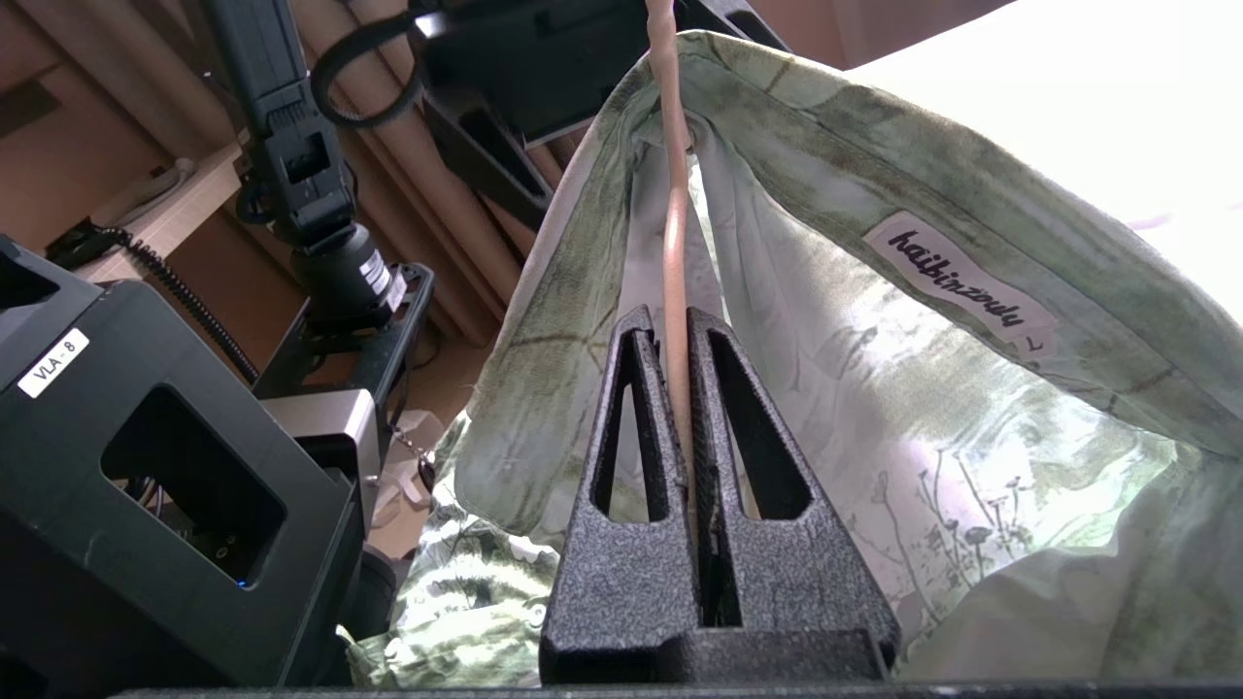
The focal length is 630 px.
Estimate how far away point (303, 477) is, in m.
0.479
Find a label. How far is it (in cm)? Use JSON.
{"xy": [50, 367], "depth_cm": 30.4}
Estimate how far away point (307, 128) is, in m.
0.552
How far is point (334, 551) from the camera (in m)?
0.496
